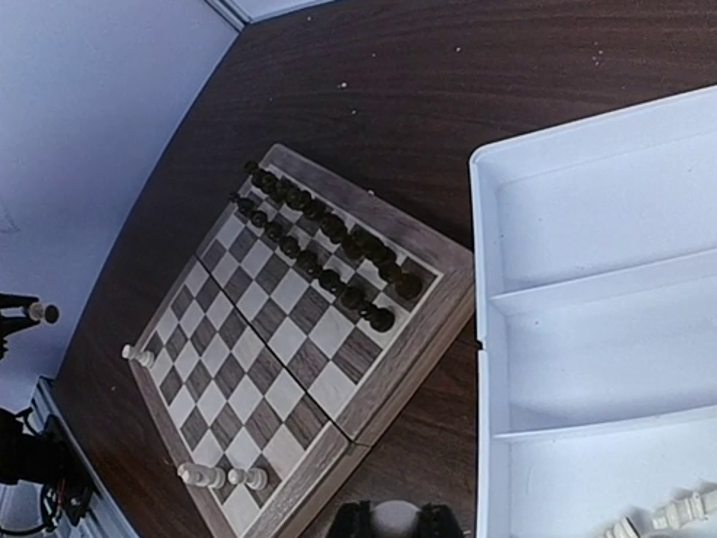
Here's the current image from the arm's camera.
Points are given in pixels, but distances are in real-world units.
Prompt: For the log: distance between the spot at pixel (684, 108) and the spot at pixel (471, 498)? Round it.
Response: As the crow flies, the spot at pixel (684, 108) to the spot at pixel (471, 498) is 27 cm.

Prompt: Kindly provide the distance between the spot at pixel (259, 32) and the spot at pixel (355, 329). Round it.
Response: The 3D distance between the spot at pixel (259, 32) and the spot at pixel (355, 329) comes to 60 cm.

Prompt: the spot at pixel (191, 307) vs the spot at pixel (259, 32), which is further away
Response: In terms of distance to the camera, between the spot at pixel (191, 307) and the spot at pixel (259, 32) the larger belongs to the spot at pixel (259, 32).

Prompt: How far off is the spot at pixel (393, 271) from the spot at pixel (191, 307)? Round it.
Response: The spot at pixel (191, 307) and the spot at pixel (393, 271) are 24 cm apart.

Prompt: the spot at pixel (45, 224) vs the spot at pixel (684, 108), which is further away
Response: Of the spot at pixel (45, 224) and the spot at pixel (684, 108), the one farther from the camera is the spot at pixel (45, 224).

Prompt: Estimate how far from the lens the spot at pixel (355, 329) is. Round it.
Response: From the look of it, the spot at pixel (355, 329) is 34 cm from the camera.

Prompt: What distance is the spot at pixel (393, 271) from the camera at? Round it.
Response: The camera is separated from the spot at pixel (393, 271) by 32 cm.

